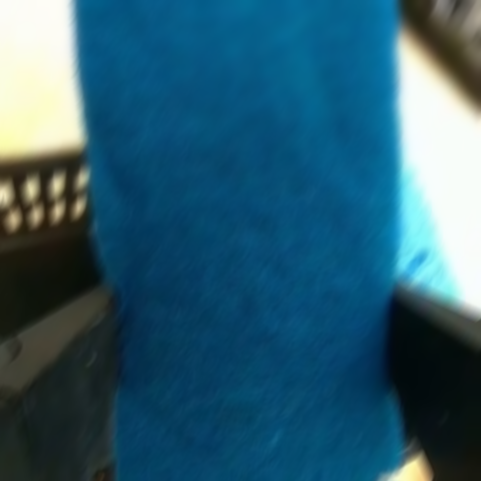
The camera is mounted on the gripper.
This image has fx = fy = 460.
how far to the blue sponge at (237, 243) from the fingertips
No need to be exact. About 3cm.
